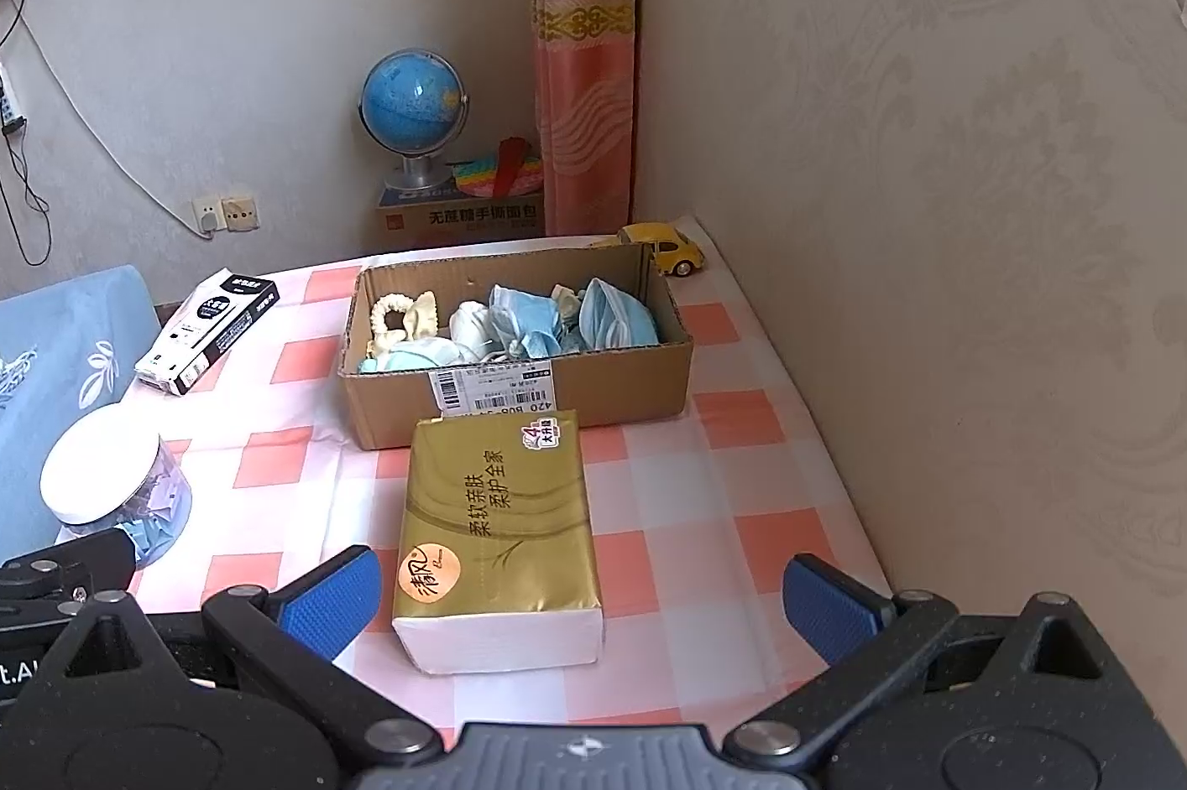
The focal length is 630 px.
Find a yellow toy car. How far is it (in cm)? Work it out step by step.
Position in the image: (678, 257)
Endpoints: (633, 224), (694, 270)
Apparent size = sqrt((694 - 633)**2 + (270 - 224)**2) = 76 px
True size ~ 7.3 cm
Depth = focal length * true size / apparent size = 630 * 7.3 / 76 = 60.5 cm
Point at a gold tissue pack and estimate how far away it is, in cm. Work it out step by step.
Position in the image: (496, 563)
Endpoints: (398, 551), (591, 534)
Apparent size = sqrt((591 - 398)**2 + (551 - 534)**2) = 194 px
True size ~ 9.5 cm
Depth = focal length * true size / apparent size = 630 * 9.5 / 194 = 30.9 cm
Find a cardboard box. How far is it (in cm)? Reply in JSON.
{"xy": [640, 382], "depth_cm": 41.5}
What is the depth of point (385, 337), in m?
0.46
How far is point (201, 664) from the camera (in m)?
0.08
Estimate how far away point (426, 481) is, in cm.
32.4
